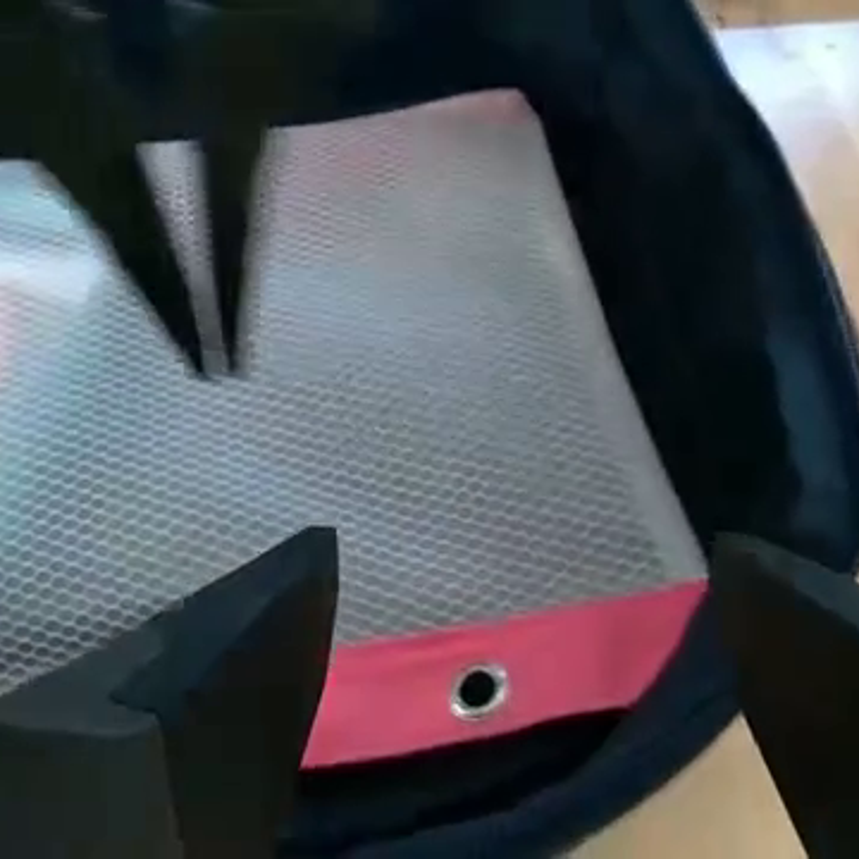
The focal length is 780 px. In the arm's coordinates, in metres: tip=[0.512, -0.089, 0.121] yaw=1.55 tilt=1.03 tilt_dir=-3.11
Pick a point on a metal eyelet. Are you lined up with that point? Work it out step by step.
Metal eyelet: at (476, 693)
Where the gripper would land if it went straight down: (536, 754)
Offset right in the picture ≈ -0.013 m
Offset up in the picture ≈ 0.013 m
Picture right, in the arm's axes = (cos(yaw), sin(yaw)) = (cos(1.55), sin(1.55)) = (0.021, 1.000)
Picture up, in the arm's axes = (-sin(yaw), cos(yaw)) = (-1.000, 0.021)
Move = offset right * picture right + offset up * picture up = -0.013 * (0.021, 1.000) + 0.013 * (-1.000, 0.021) = (-0.013, -0.013) m
Target = tip + move = (0.512, -0.089) + (-0.013, -0.013) = (0.499, -0.102) m
Length of the move = sqrt((-0.013)^2 + (-0.013)^2) = 0.018 m
Lined up (within 0.02 m)? 0.018 < 0.02, so yes
